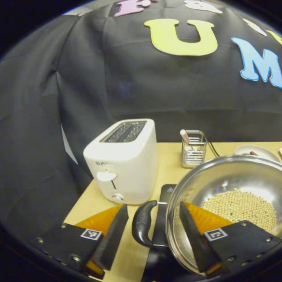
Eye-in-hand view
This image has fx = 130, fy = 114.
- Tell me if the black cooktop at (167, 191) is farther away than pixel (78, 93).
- no
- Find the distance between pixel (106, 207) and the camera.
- 27.1 cm or so.
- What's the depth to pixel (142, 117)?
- Close to 56.9 cm.
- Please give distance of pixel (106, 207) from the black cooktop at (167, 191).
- 16.6 cm
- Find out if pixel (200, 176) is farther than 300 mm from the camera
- no
